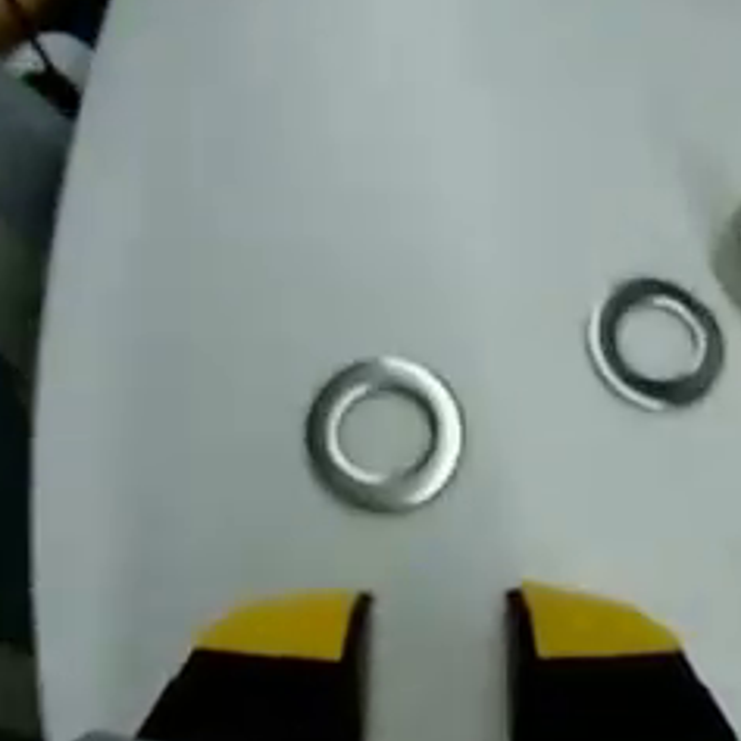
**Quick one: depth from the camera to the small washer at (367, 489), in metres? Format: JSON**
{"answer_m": 0.144}

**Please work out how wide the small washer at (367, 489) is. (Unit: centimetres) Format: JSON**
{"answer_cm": 3.5}

